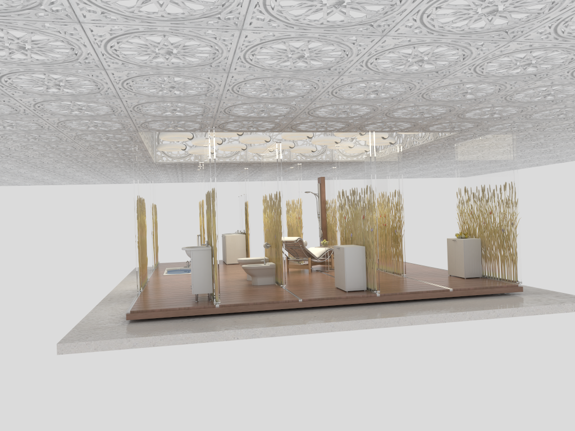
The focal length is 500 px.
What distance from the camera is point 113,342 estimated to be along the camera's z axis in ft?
19.9

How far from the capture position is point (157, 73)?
5.18 m

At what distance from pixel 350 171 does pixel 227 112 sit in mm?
2624

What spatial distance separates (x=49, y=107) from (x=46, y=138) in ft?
8.62

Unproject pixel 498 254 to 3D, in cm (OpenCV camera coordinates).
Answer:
(371, 69, 876)

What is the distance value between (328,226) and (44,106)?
9442 mm

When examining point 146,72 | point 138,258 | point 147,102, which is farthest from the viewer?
point 138,258

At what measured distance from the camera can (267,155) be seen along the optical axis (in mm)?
9850

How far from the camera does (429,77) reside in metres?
5.69

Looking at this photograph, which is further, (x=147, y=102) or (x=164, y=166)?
(x=164, y=166)

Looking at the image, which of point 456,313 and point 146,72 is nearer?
point 146,72

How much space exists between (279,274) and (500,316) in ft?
12.0

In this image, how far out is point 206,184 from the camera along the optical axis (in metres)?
8.34

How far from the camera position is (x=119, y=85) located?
219 inches

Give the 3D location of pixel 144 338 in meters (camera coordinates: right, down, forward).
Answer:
(-1.76, 1.52, 6.14)

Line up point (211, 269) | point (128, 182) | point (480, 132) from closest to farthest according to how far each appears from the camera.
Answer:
1. point (211, 269)
2. point (480, 132)
3. point (128, 182)

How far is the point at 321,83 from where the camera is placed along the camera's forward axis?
19.0 feet

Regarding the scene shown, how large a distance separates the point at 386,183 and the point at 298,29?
6.66 metres

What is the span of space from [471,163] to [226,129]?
15.3 ft

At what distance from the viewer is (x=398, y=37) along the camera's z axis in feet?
14.3

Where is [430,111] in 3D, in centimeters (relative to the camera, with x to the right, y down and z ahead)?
(219, -159, 760)

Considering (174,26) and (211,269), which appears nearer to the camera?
(174,26)

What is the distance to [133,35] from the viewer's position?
13.4 feet
